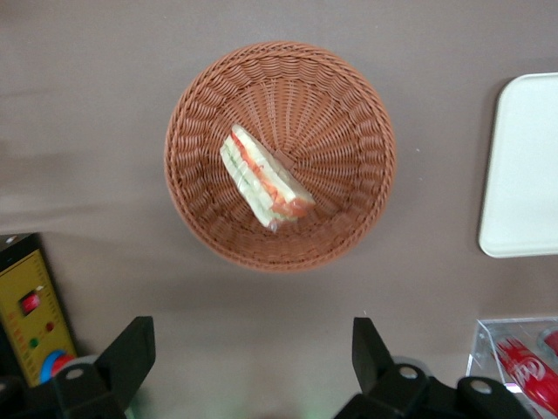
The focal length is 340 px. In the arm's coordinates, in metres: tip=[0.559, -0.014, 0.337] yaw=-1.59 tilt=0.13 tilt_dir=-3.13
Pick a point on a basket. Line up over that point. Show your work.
Basket: pixel (332, 105)
Going straight down, the gripper lands at: (268, 203)
Gap right in the image ≈ 0.085 m
Gap up in the image ≈ 0.104 m
Image right, in the arm's axes = (cos(yaw), sin(yaw)) = (cos(-1.59), sin(-1.59)) = (-0.019, -1.000)
Image up, in the arm's axes = (-sin(yaw), cos(yaw)) = (1.000, -0.019)
Move = gap right × image right + gap up × image up = 0.085 × (-0.019, -1.000) + 0.104 × (1.000, -0.019) = (0.102, -0.087) m
Goal = tip + move = (0.559, -0.014) + (0.102, -0.087) = (0.661, -0.101) m
Distance to move = √(0.102² + (-0.087)²) = 0.134 m
Lined up already (within 0.02 m)? 0.134 ≥ 0.02, so no
